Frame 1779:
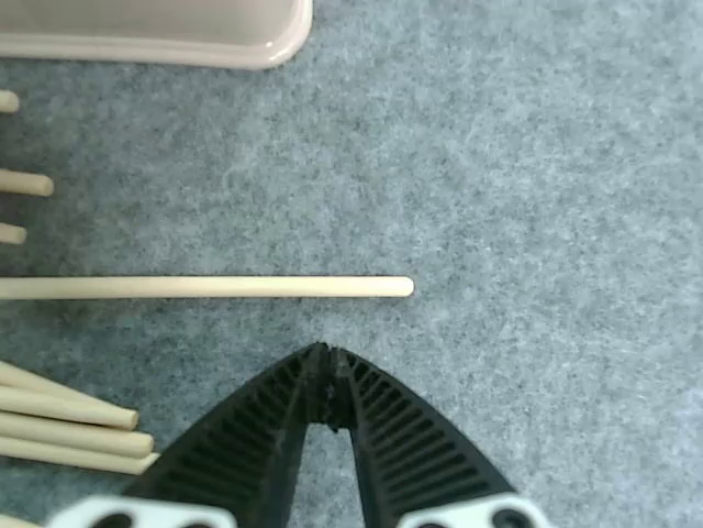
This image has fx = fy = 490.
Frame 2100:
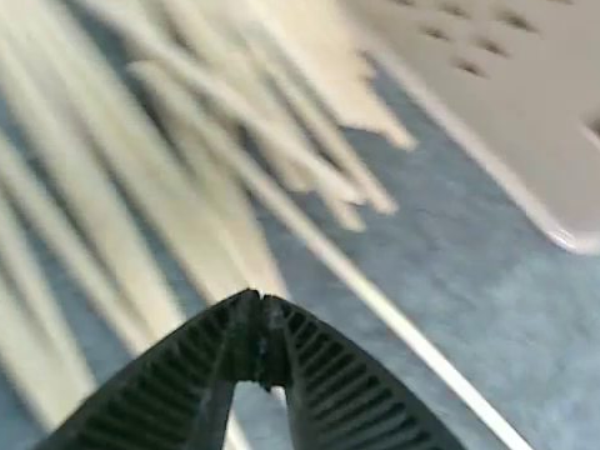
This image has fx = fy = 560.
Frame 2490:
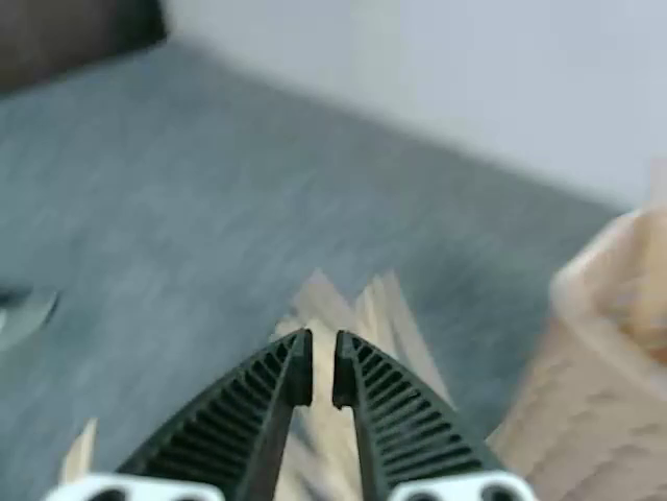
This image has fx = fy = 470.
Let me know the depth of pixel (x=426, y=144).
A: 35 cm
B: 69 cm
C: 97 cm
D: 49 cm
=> D: 49 cm
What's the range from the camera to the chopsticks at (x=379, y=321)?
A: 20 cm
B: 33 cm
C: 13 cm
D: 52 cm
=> B: 33 cm
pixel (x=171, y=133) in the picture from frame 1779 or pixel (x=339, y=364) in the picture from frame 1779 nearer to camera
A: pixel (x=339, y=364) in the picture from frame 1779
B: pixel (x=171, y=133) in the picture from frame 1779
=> A: pixel (x=339, y=364) in the picture from frame 1779
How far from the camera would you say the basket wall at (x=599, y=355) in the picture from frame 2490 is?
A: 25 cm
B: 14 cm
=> B: 14 cm
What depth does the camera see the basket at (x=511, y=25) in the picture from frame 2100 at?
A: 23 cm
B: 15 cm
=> B: 15 cm
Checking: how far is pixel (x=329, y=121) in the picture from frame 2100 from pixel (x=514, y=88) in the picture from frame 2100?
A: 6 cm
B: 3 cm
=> A: 6 cm
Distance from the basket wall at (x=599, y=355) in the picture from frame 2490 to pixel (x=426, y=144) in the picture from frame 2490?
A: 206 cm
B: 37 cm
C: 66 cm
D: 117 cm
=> B: 37 cm
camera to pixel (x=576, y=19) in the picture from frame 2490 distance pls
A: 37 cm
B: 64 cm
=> A: 37 cm
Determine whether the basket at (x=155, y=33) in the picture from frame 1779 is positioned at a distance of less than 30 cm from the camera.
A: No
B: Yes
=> B: Yes
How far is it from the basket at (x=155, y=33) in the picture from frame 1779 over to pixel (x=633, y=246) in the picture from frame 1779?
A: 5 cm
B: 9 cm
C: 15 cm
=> C: 15 cm
